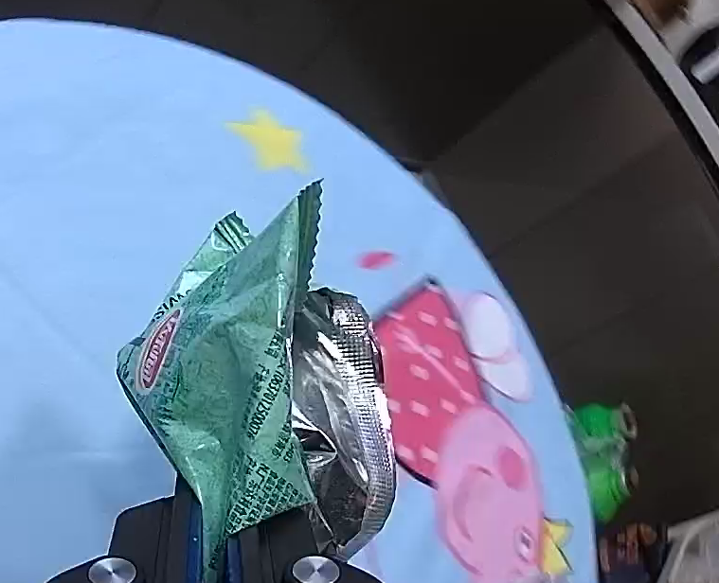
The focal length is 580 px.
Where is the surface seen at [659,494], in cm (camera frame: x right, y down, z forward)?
(80.1, 48.6, 129.0)

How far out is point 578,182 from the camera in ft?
4.57

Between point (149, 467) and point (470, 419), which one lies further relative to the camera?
point (470, 419)

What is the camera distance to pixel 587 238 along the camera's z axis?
1.39 m

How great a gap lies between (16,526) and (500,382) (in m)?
0.30

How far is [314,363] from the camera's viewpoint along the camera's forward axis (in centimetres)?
11.3

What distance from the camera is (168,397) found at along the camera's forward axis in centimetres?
9.9

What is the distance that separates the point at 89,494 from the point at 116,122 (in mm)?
173

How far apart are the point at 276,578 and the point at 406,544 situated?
0.20 m

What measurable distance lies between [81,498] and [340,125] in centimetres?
29.3

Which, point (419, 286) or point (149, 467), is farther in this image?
point (419, 286)

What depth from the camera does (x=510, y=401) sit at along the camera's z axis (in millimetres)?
371

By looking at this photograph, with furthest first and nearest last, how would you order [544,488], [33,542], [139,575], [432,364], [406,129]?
1. [406,129]
2. [544,488]
3. [432,364]
4. [33,542]
5. [139,575]

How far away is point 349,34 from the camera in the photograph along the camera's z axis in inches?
38.01

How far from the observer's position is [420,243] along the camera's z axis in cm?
37.9

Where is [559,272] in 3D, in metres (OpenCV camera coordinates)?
(0.525, -0.054, 1.457)

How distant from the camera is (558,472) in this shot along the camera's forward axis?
380 millimetres

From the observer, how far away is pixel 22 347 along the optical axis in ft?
0.58

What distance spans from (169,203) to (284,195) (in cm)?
7.4

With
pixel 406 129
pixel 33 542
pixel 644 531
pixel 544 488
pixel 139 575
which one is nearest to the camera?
pixel 139 575

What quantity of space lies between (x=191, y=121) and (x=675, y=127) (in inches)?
50.82

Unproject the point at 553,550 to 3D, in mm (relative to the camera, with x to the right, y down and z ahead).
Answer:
(136, 162, 341)

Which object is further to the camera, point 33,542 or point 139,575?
point 33,542
